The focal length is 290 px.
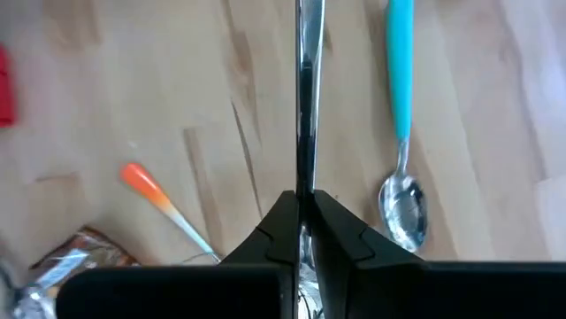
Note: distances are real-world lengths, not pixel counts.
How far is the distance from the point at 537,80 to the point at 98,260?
0.36m

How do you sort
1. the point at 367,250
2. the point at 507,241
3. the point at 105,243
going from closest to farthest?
the point at 367,250
the point at 105,243
the point at 507,241

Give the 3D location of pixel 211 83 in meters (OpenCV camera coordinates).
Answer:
(-0.055, -0.057, 0.226)

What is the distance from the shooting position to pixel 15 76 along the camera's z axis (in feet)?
0.73

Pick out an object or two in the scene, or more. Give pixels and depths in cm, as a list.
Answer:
- dark metal utensil (308, 80): 9.3 cm

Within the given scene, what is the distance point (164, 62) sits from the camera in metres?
0.23

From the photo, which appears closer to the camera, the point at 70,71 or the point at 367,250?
the point at 367,250

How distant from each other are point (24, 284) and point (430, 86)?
351 millimetres

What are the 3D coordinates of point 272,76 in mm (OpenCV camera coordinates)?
(-7, -63, 226)

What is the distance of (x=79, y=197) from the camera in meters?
0.22

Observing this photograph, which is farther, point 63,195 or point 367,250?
point 63,195

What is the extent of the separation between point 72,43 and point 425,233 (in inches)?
12.18

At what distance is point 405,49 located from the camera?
0.707 ft

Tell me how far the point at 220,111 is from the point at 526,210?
0.26m

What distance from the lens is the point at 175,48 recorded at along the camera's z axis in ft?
0.74

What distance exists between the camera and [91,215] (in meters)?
0.22

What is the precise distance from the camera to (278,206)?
3.66 inches

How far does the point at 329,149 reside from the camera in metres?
0.23
